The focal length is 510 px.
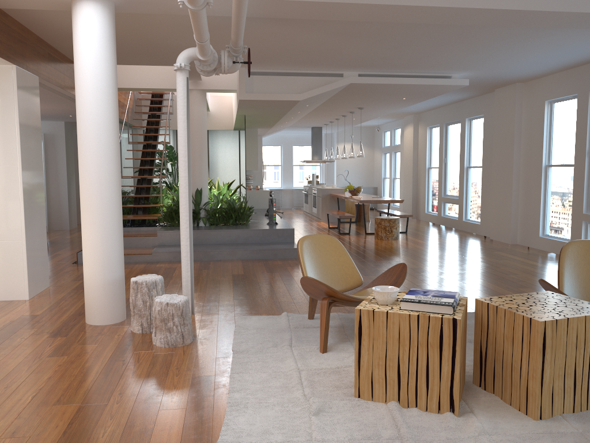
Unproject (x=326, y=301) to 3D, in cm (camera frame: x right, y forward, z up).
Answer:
(22, 359, -56)

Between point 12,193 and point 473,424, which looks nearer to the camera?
point 473,424

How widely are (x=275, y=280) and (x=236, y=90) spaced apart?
375cm

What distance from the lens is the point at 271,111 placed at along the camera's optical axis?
28.4 ft

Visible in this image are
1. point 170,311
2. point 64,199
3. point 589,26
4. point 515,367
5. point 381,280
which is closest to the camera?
point 515,367

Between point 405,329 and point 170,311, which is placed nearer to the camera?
point 405,329

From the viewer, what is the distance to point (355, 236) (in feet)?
32.3

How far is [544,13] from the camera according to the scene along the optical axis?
14.7ft

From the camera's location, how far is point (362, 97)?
347 inches

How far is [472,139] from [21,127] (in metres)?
8.50

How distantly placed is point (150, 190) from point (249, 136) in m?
3.46

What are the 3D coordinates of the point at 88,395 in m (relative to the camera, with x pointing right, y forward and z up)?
(-1.17, 2.89, -0.99)

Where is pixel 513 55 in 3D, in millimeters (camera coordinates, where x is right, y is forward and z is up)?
(2773, 6480, 2101)

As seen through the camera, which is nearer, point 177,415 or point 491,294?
point 177,415

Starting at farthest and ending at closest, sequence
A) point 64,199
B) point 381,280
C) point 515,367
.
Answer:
point 64,199
point 381,280
point 515,367

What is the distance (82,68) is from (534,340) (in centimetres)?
370

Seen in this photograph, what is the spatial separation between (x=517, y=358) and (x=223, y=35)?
14.2 ft

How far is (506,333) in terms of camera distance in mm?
2745

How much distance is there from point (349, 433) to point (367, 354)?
0.45 m

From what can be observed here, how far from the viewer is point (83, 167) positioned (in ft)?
13.5

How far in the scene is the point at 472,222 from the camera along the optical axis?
411 inches

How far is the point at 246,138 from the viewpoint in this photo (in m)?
12.0

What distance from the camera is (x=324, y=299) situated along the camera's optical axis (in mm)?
3634
